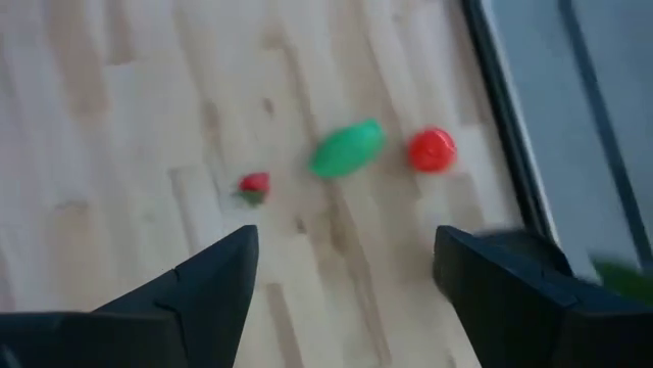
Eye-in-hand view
Prompt: distance camera point (271, 243)
Response: Roughly 380 mm.

Prompt: In this picture, how far from the camera is point (528, 51)?
Response: It's about 1585 mm away.

Prompt: depth from camera for point (518, 134)
Response: Its depth is about 421 mm.

Prompt: Please compare point (151, 28) and point (189, 318) and say which is nearer to the camera.
Response: I'd say point (189, 318).

Prompt: Give the 3D distance separating point (528, 51) and point (271, 243).
Response: They're about 1740 mm apart.

